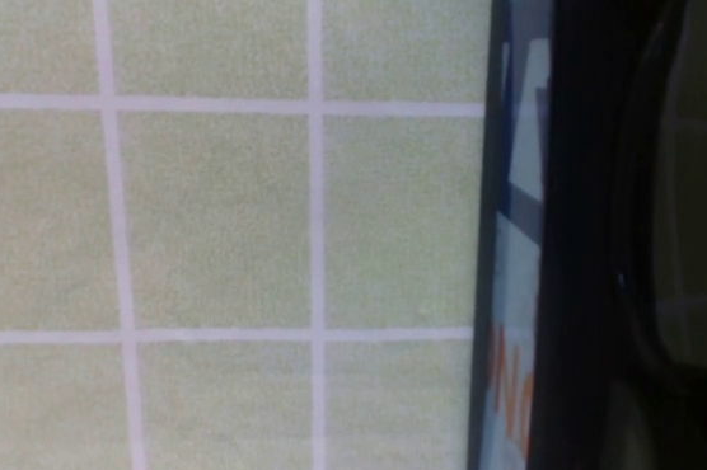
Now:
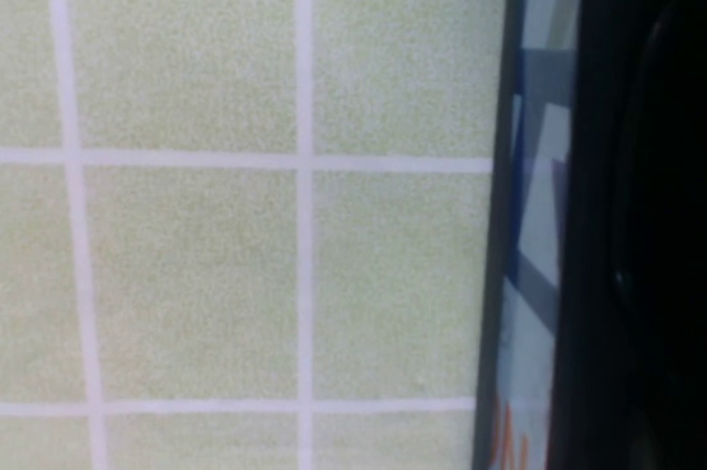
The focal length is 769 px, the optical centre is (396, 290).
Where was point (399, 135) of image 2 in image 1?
[401, 81]
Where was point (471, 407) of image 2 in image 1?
[469, 336]
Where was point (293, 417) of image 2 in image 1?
[307, 345]
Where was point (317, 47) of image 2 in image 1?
[326, 1]
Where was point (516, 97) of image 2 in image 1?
[505, 44]
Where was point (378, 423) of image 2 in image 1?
[384, 351]
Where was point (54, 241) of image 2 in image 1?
[91, 181]
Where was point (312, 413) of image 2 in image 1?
[324, 341]
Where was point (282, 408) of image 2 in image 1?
[297, 336]
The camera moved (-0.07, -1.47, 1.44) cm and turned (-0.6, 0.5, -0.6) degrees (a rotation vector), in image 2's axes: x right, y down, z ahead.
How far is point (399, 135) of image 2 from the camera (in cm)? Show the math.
Same point in image 1: (401, 81)
Lens distortion: small
Without the rotation = (401, 81) rotated by (0.6, -0.5, 0.6) degrees = (397, 72)
Parallax in y = 72 - 135 = -63 px
Pixels from centre = 72 - 290 = -218 px
Depth = (focal length * move down - pixels from centre * move ahead) / parallax = (769 * (-1.47) - (-218) * 1.44) / (-63) = (-1130.43 - (-313.92)) / (-63) = -816.51 / (-63) = 13.0 cm
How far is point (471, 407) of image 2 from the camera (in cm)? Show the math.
Same point in image 1: (469, 336)
Lens distortion: small
Without the rotation = (469, 336) rotated by (0.6, -0.5, 0.6) degrees = (462, 329)
Parallax in y = 329 - 407 = -78 px
Pixels from centre = 329 - 290 = 39 px
Depth = (focal length * move down - pixels from centre * move ahead) / parallax = (769 * (-1.47) - 39 * 1.44) / (-78) = (-1130.43 - 56.16) / (-78) = -1186.59 / (-78) = 15.2 cm
